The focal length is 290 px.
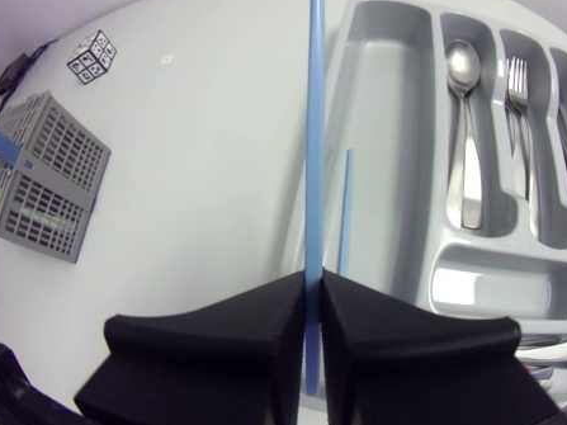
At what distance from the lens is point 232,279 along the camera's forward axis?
0.722ft

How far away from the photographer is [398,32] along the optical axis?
246mm

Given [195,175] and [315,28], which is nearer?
[315,28]

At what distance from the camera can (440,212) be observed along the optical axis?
0.155m

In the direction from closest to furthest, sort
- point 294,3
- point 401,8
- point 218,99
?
point 401,8 < point 218,99 < point 294,3

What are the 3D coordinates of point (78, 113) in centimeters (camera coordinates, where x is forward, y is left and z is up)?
(36.3, 34.1, 15.3)

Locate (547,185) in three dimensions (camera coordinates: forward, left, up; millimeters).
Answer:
(171, -227, 21)

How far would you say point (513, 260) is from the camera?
145mm

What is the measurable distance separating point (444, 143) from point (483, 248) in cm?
7.3

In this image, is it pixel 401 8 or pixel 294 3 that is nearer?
pixel 401 8

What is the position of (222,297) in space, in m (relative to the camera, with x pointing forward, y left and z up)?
(0.217, 0.049, -0.066)

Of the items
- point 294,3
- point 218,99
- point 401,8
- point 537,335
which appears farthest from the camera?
point 294,3

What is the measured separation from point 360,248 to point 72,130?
301 mm

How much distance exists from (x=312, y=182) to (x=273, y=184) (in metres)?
0.149

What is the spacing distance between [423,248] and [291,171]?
125 millimetres

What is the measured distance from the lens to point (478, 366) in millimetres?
37

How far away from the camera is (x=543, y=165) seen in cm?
17.8

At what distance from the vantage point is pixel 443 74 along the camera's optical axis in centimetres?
17.8

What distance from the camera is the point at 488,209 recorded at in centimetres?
18.3

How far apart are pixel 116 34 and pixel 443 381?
26.62 inches

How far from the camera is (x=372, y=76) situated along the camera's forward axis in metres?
0.255

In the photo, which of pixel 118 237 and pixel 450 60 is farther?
pixel 118 237

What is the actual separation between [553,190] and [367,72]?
0.213 m
